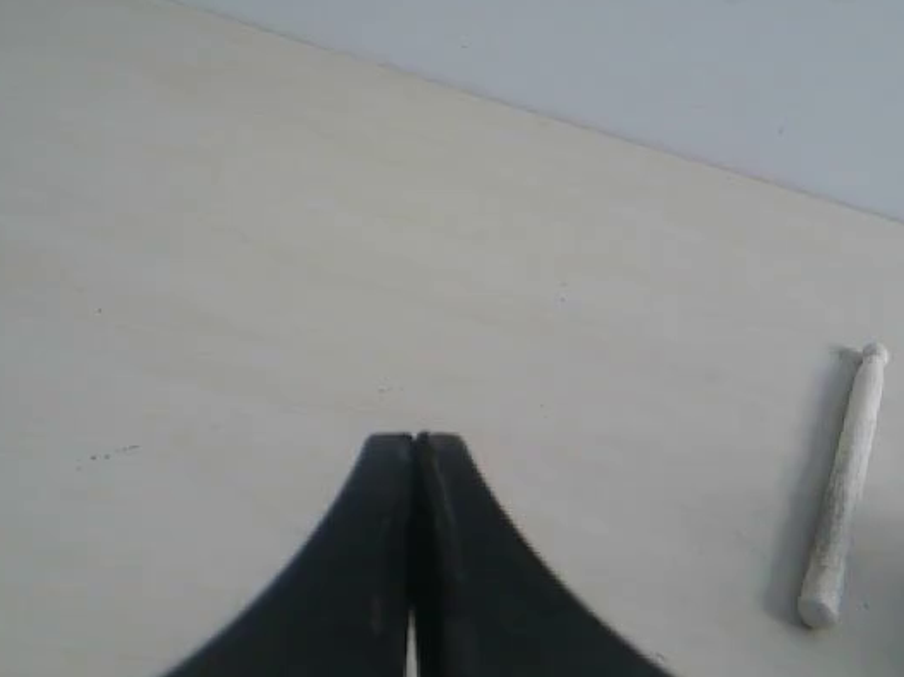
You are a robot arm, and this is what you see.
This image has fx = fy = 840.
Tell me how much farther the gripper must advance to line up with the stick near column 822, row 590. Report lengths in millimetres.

Something like 174 mm.

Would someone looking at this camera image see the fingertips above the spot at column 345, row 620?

Yes.

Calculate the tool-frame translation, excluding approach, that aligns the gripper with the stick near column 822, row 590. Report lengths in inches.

The gripper should go 6.4 in to the right and 6.6 in down.

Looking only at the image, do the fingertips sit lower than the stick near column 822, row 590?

No.

